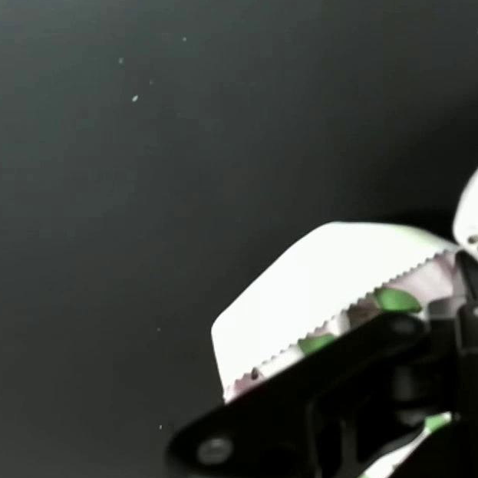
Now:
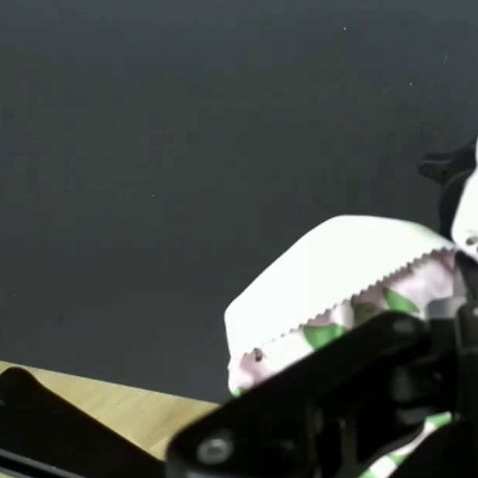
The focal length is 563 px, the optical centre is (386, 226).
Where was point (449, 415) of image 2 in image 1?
moved
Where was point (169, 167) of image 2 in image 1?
out of view
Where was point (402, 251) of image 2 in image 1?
moved
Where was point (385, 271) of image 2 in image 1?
moved
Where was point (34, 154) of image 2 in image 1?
out of view
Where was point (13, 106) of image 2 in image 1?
out of view
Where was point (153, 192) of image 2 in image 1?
out of view
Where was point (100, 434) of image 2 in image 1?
out of view
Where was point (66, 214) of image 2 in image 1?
out of view
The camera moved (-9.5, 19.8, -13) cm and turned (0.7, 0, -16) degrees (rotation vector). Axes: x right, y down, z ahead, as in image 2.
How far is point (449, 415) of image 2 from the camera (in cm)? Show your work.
Same point in image 1: it moved, so can't triangulate
Depth: about 13.1 cm
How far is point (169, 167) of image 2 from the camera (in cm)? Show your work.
Same point in image 1: out of view, so can't triangulate
Depth: about 44.1 cm
